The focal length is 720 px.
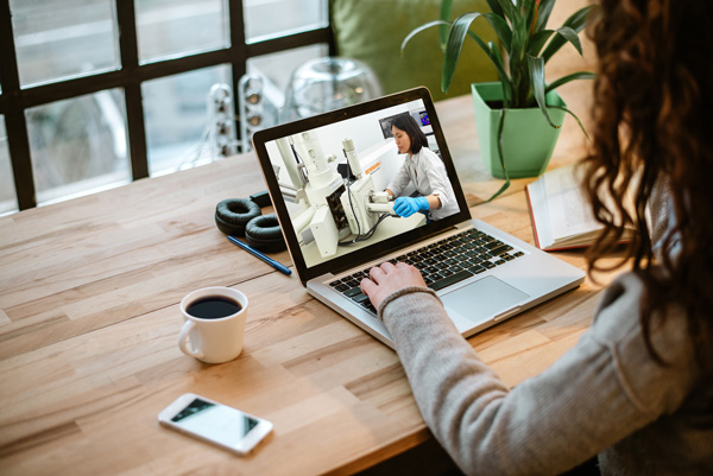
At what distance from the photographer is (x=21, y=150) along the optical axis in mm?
2094

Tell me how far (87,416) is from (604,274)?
82 centimetres

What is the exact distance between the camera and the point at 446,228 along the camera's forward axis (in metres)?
1.28

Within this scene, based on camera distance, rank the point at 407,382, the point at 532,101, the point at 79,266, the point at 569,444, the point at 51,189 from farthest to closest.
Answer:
the point at 51,189 → the point at 532,101 → the point at 79,266 → the point at 407,382 → the point at 569,444

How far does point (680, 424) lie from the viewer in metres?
0.77

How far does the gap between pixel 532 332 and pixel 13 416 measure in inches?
27.7

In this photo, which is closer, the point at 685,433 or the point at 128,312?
the point at 685,433

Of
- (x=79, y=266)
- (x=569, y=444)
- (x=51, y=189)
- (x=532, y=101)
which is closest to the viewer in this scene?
(x=569, y=444)

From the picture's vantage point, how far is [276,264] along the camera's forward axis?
121 cm

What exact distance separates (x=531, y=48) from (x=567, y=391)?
2.98 feet

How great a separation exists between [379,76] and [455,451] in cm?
168

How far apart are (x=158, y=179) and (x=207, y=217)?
208 millimetres

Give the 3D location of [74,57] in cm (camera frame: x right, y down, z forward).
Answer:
(-84, -54, 214)

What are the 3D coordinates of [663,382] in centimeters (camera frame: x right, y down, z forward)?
(30, 14, 70)

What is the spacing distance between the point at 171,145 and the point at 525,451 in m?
2.03

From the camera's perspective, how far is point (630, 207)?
139 centimetres

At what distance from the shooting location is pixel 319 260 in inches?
45.1

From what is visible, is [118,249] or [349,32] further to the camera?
[349,32]

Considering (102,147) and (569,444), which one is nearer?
(569,444)

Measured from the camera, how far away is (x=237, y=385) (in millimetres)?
936

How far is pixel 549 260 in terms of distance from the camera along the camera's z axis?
120 centimetres

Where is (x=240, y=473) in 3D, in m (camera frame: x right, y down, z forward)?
(-0.13, 0.26, 0.79)

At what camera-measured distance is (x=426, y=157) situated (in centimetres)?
125
